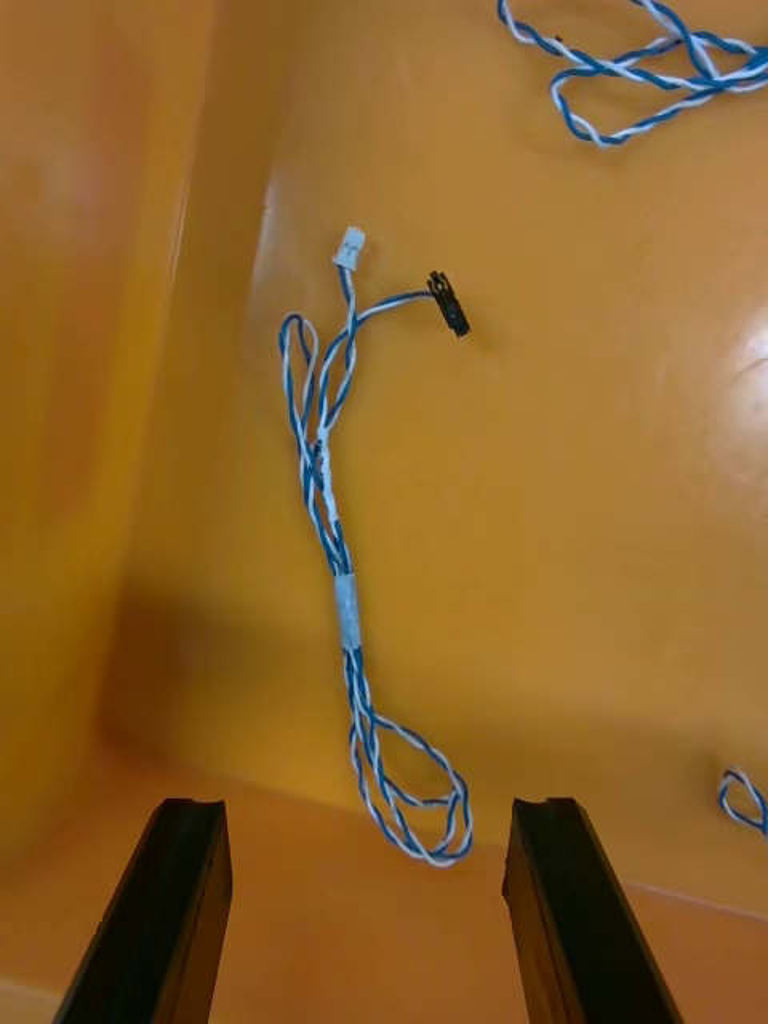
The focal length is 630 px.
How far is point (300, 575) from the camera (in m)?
0.17
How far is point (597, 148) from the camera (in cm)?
13.9
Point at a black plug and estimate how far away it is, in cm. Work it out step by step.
Location: (440, 290)
Edges: (433, 272), (463, 336)
Size in pixels = sqrt((463 - 433)^2 + (336 - 272)^2) = 71 px
True size ≈ 1.6 cm
Depth = focal length * true size / size in pixels = 630 * 1.6 / 71 = 14.2 cm
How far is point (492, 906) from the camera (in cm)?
16.3
